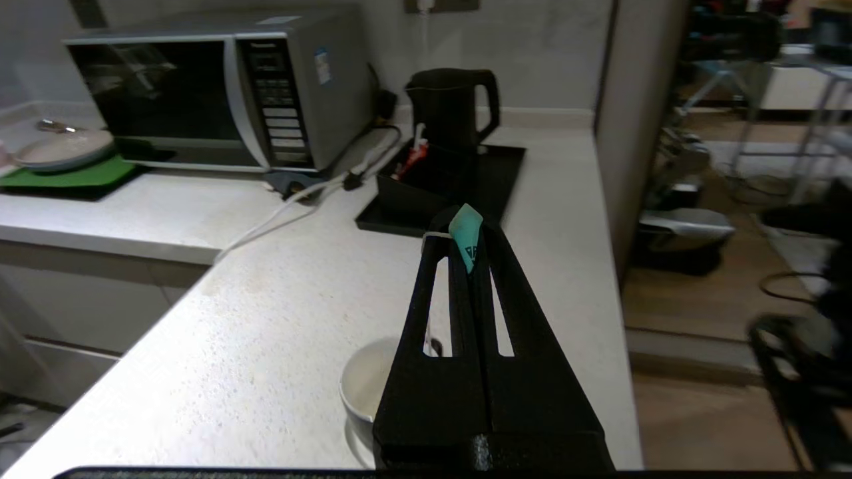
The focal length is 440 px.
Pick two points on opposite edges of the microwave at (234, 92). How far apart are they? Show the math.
Real span ≈ 58.2 cm
Edges: (93, 100), (372, 86)
Span in pixels = sqrt((372 - 93)^2 + (100 - 86)^2) = 279 px
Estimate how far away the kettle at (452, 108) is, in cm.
80.0
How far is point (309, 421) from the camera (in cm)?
45.3
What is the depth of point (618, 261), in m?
1.246
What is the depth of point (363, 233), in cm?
73.1
